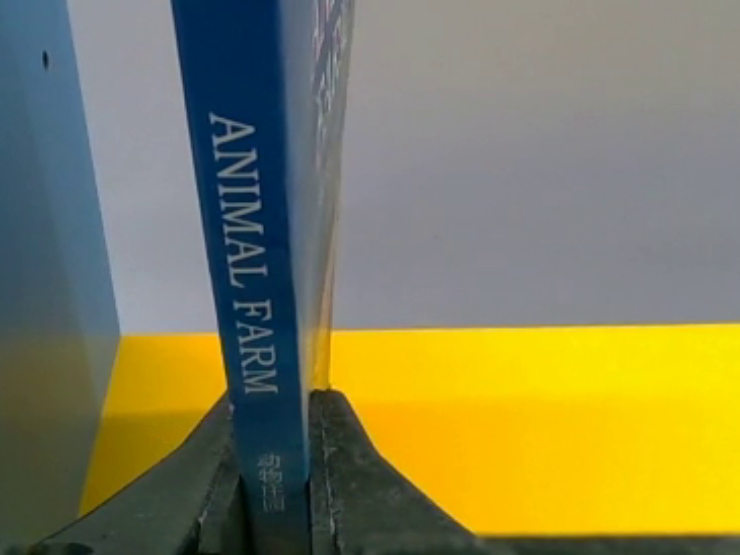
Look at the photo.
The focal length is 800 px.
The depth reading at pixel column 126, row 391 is 29.4 centimeters.
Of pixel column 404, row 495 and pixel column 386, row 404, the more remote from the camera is pixel column 386, row 404.
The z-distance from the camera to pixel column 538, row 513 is 26.3 centimeters.
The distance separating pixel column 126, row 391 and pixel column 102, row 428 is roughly 2.1 centimeters.
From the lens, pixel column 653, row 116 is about 44.8 centimeters away.
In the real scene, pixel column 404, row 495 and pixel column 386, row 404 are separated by 21.4 centimeters, point to point.
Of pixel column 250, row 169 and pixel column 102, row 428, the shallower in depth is pixel column 250, row 169.
